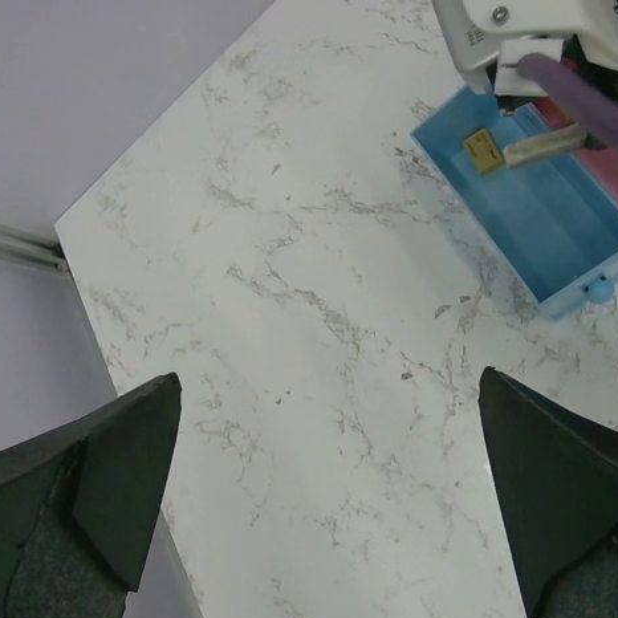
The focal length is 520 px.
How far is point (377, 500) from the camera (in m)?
0.430
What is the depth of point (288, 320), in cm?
49.3
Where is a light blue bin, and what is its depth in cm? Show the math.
Position in the image: (569, 242)
Edge pixels: (447, 102), (613, 294)
Size in the image = sqrt((613 - 447)**2 + (294 - 102)**2) = 254 px
Actual size ~ 18.0 cm
Depth = focal length * actual size / size in the image = 520 * 18.0 / 254 = 36.9 cm
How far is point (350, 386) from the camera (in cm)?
45.5
